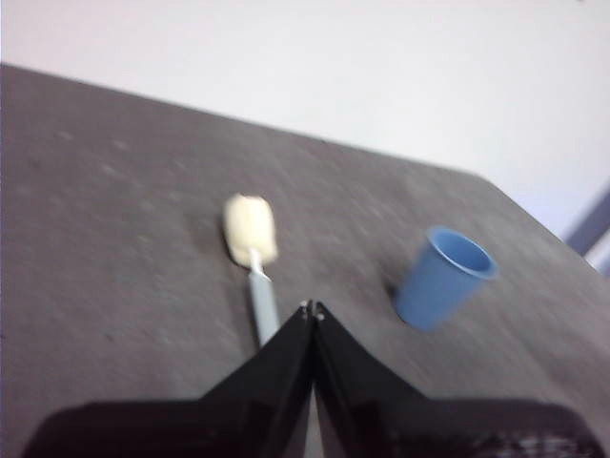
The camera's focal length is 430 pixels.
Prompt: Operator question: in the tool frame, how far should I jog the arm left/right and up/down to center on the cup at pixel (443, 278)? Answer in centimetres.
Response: The gripper should go 14.2 centimetres to the right and 14.2 centimetres down.

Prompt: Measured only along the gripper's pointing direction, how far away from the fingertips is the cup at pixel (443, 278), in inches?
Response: Around 12.1 inches to go.

